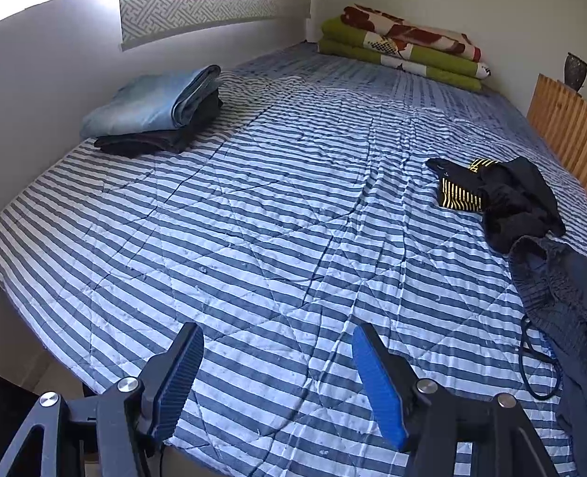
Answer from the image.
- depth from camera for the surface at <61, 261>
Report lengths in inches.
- 12.3 inches, roughly.
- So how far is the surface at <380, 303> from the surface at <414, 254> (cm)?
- 9.3 centimetres or so.
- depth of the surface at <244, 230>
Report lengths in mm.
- It's about 364 millimetres away.
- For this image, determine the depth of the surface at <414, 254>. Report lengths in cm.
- Somewhere near 34.6 centimetres.
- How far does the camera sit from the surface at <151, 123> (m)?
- It's 0.460 metres away.
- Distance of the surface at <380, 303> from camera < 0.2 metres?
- no
